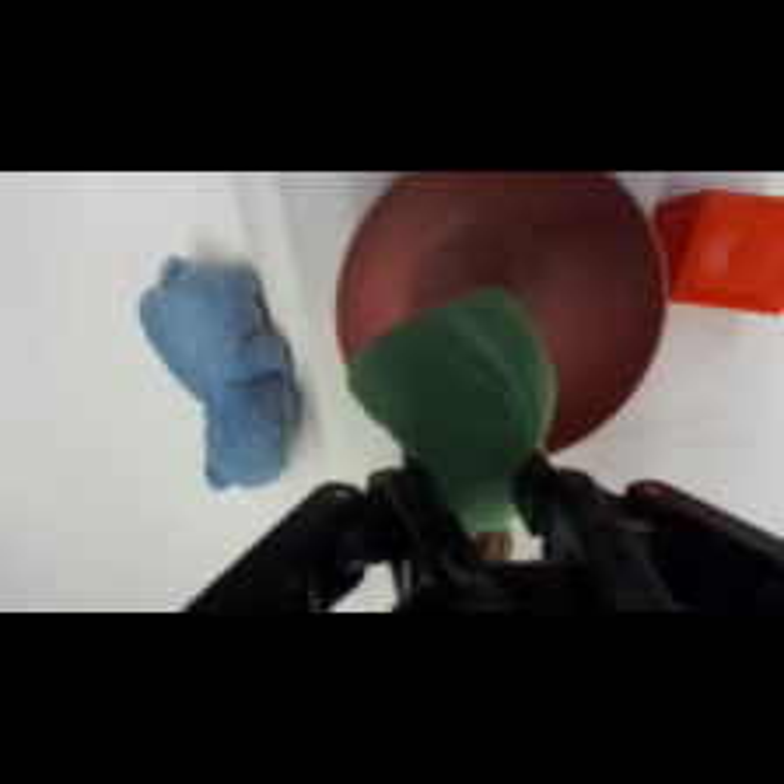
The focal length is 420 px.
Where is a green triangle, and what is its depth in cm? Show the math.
Location: (460, 400)
Opposite edges: (408, 318), (525, 457)
Size in pixels = sqrt((525 - 408)**2 + (457 - 318)**2) = 182 px
Physical size ~ 6.2 cm
Depth = focal length * physical size / size in pixels = 420 * 6.2 / 182 = 14.3 cm
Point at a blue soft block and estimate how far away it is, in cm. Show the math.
Location: (225, 362)
Opposite edges: (181, 259), (275, 478)
Size in pixels = sqrt((275 - 181)**2 + (478 - 259)**2) = 238 px
Physical size ~ 15.2 cm
Depth = focal length * physical size / size in pixels = 420 * 15.2 / 238 = 26.8 cm
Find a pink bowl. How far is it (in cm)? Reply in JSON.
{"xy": [544, 264], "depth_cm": 27.1}
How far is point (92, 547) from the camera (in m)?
0.394
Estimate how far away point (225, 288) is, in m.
0.272
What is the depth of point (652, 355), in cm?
22.2
